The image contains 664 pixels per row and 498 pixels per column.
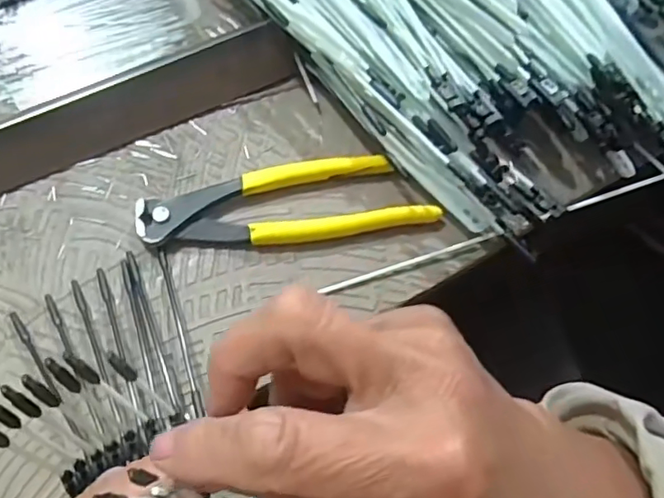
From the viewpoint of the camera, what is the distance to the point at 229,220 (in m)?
0.326

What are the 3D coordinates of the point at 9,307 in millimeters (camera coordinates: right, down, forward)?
(-181, 33, 303)

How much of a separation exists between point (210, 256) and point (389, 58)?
151 millimetres

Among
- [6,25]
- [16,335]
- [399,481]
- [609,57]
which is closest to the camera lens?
[399,481]

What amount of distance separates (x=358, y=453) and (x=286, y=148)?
0.794 feet

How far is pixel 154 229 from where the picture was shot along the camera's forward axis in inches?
12.30

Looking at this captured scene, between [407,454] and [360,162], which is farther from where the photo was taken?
[360,162]

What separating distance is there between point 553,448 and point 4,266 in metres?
0.290

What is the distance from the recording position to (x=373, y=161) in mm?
335

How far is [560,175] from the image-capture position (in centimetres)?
36.1

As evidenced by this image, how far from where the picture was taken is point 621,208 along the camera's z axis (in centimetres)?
113.9

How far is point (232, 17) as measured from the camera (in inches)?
15.14

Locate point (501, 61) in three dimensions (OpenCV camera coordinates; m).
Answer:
(0.091, -0.103, 0.326)

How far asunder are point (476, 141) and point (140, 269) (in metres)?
0.199

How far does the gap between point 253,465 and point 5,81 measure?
1.095ft

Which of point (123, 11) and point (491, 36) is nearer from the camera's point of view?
point (491, 36)

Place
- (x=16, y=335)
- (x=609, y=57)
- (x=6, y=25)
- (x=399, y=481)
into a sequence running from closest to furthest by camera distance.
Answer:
(x=399, y=481) < (x=16, y=335) < (x=609, y=57) < (x=6, y=25)

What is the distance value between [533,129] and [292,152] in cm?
14.6

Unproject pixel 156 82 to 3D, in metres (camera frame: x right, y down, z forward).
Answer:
(-0.107, -0.102, 0.337)

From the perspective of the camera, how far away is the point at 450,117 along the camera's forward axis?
12.80 inches

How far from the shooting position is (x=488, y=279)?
1.733ft

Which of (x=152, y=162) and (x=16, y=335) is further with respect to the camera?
(x=152, y=162)

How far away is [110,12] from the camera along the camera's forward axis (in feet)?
1.239
